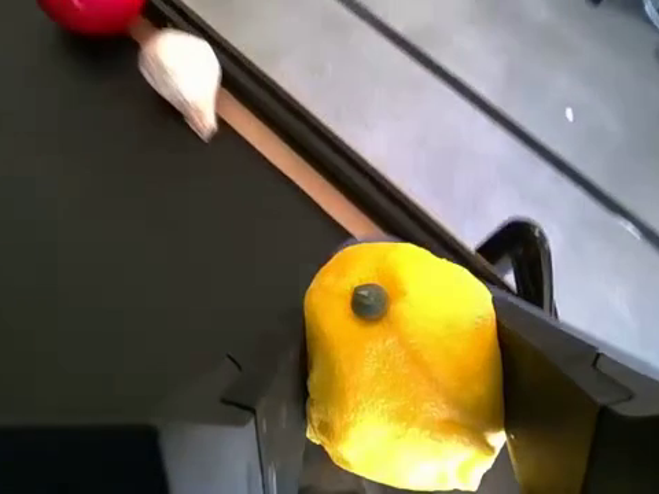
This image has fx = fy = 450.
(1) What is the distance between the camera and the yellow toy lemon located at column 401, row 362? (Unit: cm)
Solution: The yellow toy lemon located at column 401, row 362 sits about 8.3 centimeters away.
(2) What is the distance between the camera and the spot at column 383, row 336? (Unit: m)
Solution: Depth: 0.084 meters.
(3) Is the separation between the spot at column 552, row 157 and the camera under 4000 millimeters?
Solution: Yes.
